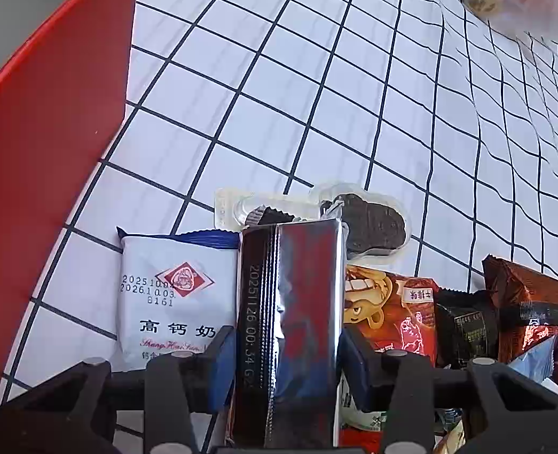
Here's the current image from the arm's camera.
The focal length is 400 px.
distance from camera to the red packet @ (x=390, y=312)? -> 18.4 cm
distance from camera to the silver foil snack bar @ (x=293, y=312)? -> 13.8 cm
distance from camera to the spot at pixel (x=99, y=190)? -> 18.1 cm
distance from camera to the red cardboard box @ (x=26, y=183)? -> 11.1 cm
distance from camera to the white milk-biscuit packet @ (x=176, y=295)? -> 16.3 cm
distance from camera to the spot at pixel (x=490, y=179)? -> 29.2 cm
